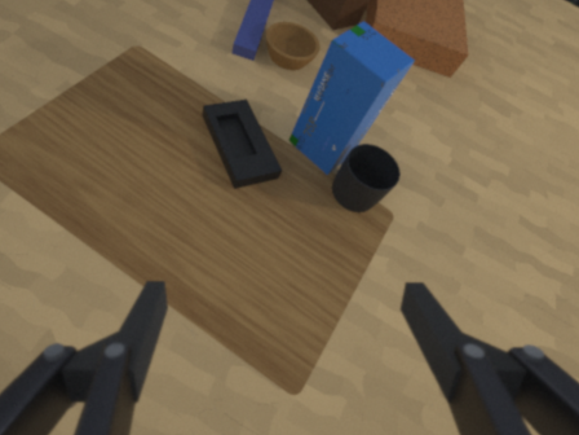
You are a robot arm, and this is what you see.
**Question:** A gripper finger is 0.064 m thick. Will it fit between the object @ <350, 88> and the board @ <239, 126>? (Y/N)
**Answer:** N.

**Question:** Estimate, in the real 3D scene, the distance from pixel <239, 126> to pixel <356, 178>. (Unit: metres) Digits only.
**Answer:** 0.128

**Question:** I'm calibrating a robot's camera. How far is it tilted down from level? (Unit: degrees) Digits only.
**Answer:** 56

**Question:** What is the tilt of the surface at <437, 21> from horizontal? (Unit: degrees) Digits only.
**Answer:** 0

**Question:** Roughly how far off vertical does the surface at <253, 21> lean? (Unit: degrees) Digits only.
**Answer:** 90

